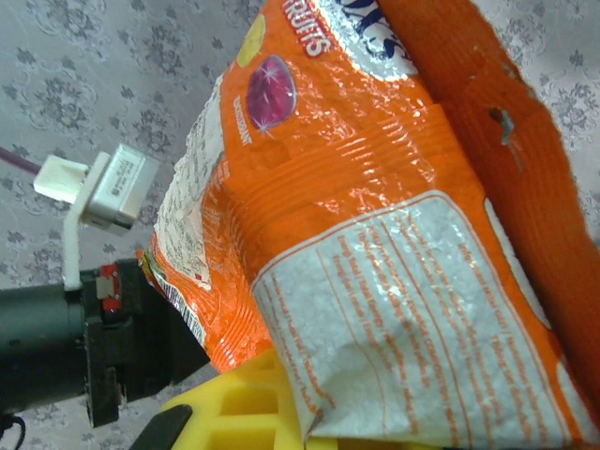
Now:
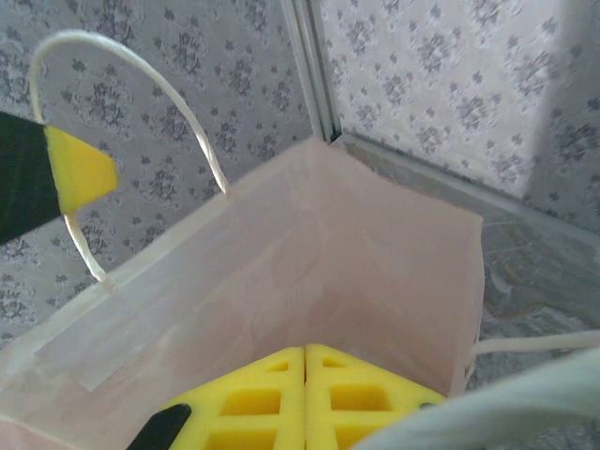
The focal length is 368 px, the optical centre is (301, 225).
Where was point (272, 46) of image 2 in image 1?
hidden
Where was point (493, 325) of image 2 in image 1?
out of view
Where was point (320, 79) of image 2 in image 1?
hidden
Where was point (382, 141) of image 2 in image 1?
hidden
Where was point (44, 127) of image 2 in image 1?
moved
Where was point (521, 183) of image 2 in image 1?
out of view
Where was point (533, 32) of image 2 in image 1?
out of view
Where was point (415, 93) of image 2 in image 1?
hidden
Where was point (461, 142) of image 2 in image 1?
hidden
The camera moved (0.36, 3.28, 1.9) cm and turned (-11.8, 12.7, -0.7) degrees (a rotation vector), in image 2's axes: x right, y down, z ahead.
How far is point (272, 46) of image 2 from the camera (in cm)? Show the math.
Match in image 1: hidden, so can't triangulate
Estimated depth: about 53.0 cm
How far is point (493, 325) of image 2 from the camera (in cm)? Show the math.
Match in image 1: out of view, so can't triangulate
Estimated depth: about 38.1 cm
